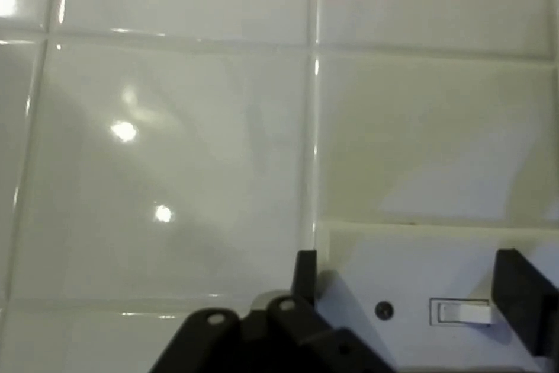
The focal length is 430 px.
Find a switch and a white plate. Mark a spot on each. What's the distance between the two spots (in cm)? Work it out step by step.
Switch: at (465, 312), depth ≈ 16.9 cm
White plate: at (416, 261), depth ≈ 17.4 cm
Offset across the image ≈ 2.6 cm
Depth offset = 17.4 - 16.9 = 0.5 cm
Straight-line distance = √(offset across the image² + depth offset²) = √(2.6² + 0.5²) = 2.6 cm
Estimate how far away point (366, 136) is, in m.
0.187
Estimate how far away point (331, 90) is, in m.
0.189
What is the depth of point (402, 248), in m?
0.175
